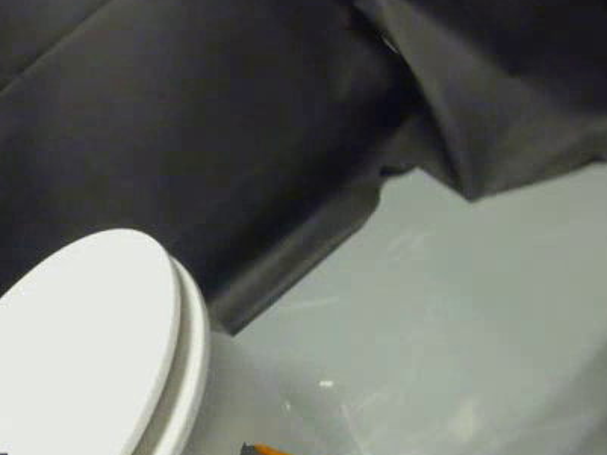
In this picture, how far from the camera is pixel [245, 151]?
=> 78.2 centimeters
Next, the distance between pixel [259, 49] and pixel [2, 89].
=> 40.2 centimeters
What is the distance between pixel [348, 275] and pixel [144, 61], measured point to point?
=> 48.3 centimeters
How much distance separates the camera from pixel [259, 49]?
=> 75.1 centimeters
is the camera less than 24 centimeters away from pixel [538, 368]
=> no
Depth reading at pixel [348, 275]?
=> 78.8 centimeters
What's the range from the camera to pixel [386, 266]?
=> 75.8 centimeters
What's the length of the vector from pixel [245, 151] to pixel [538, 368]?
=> 55.4 centimeters
